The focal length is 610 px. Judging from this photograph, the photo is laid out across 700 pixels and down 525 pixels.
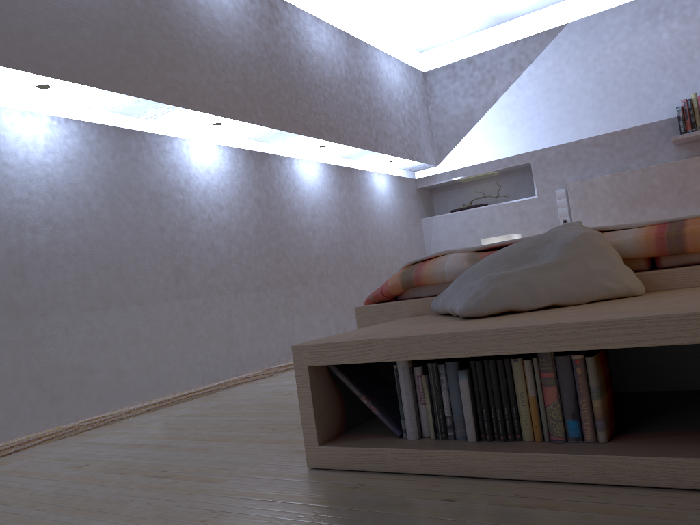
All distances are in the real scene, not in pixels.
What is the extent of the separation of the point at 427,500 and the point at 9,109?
219 centimetres

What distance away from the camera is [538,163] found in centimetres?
478

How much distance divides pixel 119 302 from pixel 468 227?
3207 millimetres

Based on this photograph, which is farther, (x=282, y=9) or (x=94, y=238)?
(x=282, y=9)

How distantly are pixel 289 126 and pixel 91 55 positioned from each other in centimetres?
127

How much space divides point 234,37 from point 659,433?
283 cm

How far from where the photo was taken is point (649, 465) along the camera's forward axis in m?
1.08

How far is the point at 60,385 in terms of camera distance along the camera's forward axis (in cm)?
240

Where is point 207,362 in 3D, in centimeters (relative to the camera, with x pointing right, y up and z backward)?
(-72, -50, -305)

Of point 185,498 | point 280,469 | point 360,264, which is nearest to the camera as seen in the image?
point 185,498

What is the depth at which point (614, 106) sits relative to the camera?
4467mm

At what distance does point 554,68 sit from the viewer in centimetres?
469

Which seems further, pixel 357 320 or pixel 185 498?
pixel 357 320

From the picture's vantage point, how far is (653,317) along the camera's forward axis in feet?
3.50

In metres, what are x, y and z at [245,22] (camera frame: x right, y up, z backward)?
(-0.57, 1.31, -3.32)

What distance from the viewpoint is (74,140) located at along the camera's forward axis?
2596 mm

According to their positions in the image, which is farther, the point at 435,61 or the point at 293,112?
the point at 435,61

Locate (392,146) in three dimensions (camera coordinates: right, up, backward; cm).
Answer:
(32, 88, -458)

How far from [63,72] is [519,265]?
73.8 inches

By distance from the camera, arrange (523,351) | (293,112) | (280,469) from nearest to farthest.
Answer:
(523,351) → (280,469) → (293,112)

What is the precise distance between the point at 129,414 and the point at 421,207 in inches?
133

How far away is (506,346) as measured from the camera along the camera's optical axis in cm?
121

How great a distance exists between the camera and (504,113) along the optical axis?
16.1ft
